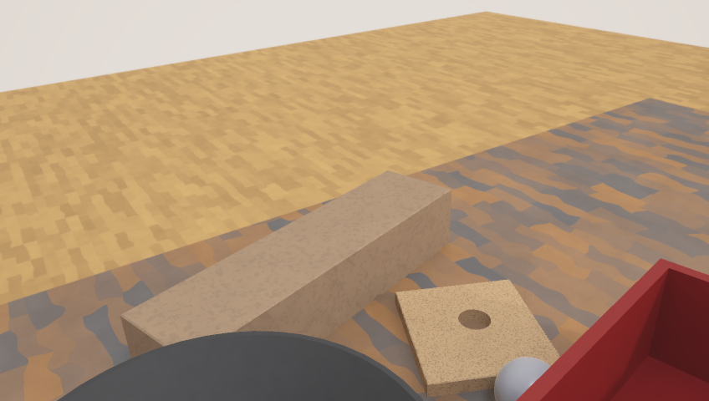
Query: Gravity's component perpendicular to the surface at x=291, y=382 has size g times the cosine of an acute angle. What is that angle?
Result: 54°
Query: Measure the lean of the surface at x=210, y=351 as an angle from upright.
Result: 33°
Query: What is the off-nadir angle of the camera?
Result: 63°
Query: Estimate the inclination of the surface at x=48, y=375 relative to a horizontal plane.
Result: 0°
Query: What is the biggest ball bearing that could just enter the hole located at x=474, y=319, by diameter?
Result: 1.9 cm
